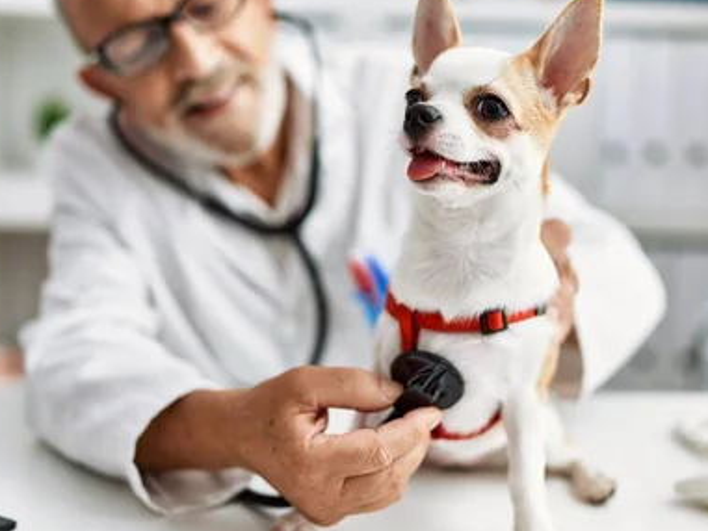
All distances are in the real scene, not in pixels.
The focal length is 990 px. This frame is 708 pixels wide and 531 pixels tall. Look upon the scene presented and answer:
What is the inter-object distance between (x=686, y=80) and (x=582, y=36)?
6.00ft

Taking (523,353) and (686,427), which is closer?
(523,353)

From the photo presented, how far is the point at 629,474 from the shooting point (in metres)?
0.89

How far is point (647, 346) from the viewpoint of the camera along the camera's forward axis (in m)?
2.48

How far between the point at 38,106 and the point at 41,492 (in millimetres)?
1898

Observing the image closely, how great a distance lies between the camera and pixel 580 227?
3.47 feet

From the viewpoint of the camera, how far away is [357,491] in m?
0.70

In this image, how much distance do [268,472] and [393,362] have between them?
136 millimetres

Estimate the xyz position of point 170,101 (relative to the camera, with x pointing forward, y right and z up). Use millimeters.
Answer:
(1147, -212, 190)

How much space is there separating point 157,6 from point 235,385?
0.45m

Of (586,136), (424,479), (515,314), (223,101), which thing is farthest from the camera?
(586,136)

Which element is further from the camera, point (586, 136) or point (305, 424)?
point (586, 136)

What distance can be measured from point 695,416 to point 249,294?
1.76 ft

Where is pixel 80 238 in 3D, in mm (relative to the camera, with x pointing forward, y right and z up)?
(1158, -315, 32)

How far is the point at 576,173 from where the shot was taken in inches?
92.7

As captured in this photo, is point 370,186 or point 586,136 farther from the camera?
point 586,136

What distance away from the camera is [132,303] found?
1099 millimetres

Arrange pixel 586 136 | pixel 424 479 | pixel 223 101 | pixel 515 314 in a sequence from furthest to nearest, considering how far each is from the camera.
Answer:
1. pixel 586 136
2. pixel 223 101
3. pixel 424 479
4. pixel 515 314

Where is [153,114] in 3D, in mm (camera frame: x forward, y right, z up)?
(1155, -233, 176)

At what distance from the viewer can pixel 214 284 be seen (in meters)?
1.22

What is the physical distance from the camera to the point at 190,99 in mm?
1148

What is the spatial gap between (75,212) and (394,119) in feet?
1.38

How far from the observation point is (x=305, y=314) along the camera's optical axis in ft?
4.00
